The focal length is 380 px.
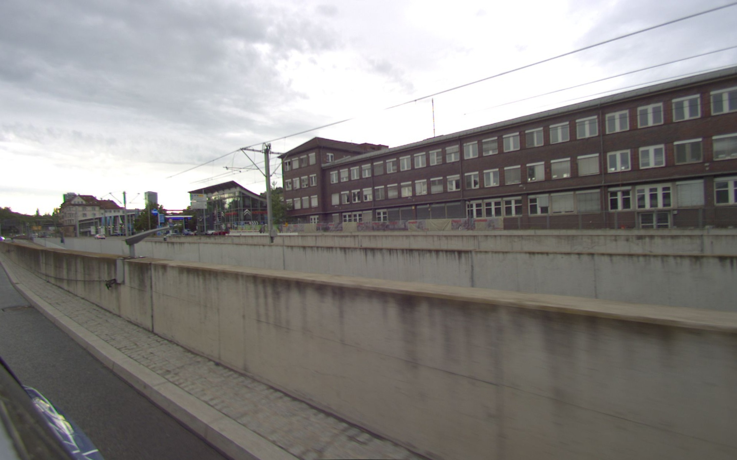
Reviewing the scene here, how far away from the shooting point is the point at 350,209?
214 feet

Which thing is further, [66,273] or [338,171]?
[338,171]

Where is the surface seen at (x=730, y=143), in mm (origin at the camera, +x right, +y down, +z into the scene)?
(31092, -6996, 32413)

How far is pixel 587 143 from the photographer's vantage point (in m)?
39.9

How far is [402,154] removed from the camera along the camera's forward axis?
56.9 meters

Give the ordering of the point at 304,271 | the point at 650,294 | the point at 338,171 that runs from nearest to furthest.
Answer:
the point at 650,294
the point at 304,271
the point at 338,171

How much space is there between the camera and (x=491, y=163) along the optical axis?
47.1 metres

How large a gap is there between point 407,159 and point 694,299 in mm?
49204

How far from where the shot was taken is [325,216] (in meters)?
69.6

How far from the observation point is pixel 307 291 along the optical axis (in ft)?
58.9

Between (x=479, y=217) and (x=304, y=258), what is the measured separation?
35.5 meters

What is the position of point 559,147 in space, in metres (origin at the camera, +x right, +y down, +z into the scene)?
(21.43, -8.58, 41.63)

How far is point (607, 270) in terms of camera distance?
31.7 feet

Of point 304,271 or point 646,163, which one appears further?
point 646,163

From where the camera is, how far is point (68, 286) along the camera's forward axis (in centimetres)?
921

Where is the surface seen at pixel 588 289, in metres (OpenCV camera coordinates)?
(5.87, 1.53, 9.97)

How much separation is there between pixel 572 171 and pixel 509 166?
693cm

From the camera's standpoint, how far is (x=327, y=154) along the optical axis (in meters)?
70.8

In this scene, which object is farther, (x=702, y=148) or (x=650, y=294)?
(x=702, y=148)

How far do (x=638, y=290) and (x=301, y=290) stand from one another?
43.7 feet

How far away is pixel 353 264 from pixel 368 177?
155ft

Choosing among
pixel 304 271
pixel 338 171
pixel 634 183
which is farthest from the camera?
pixel 338 171

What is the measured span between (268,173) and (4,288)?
18057 millimetres
